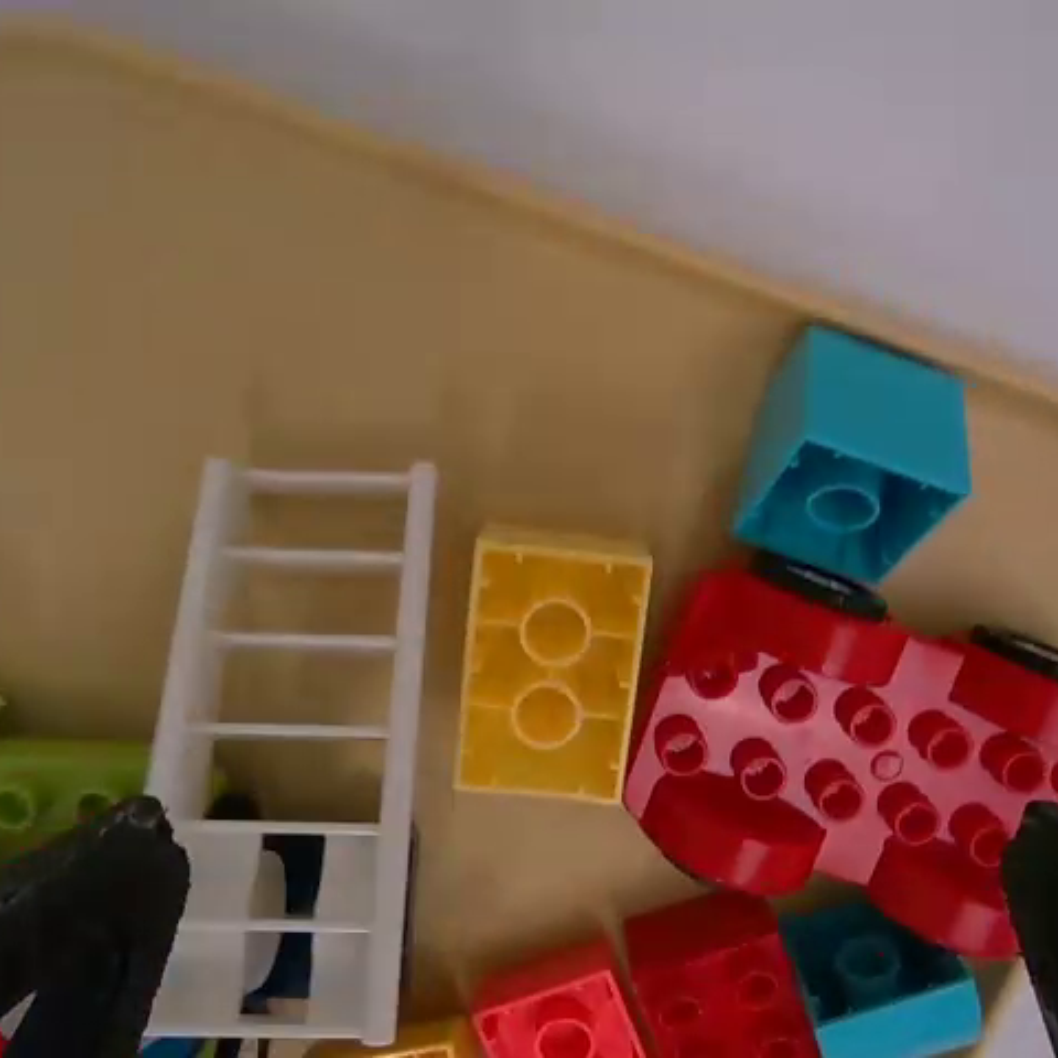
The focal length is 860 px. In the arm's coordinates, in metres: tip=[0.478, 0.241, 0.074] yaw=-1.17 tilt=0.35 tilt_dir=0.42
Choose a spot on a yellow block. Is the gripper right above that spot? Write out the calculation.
Yellow block: pixel (549, 668)
Spot straight below the gripper: (591, 679)
Gap right in the image ≈ -0.008 m
Gap up in the image ≈ 0.002 m
Image right, in the arm's axes = (cos(yaw), sin(yaw)) = (cos(-1.17), sin(-1.17)) = (0.390, -0.921)
Image up, in the arm's axes = (-sin(yaw), cos(yaw)) = (0.921, 0.390)
Move = gap right × image right + gap up × image up = -0.008 × (0.390, -0.921) + 0.002 × (0.921, 0.390) = (-0.001, 0.008) m
Target = tip + move = (0.478, 0.241) + (-0.001, 0.008) = (0.477, 0.249) m
Length of the move = √((-0.001)² + 0.008²) = 0.008 m
Lined up (within 0.02 m)? 0.008 < 0.02, so yes
